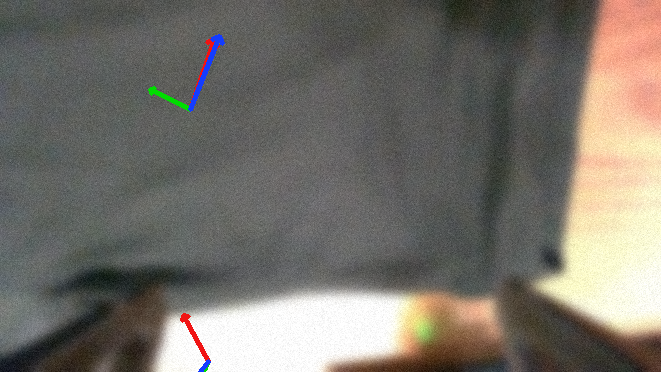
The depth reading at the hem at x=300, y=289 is 10.5 inches.
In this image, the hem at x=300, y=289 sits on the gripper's left.
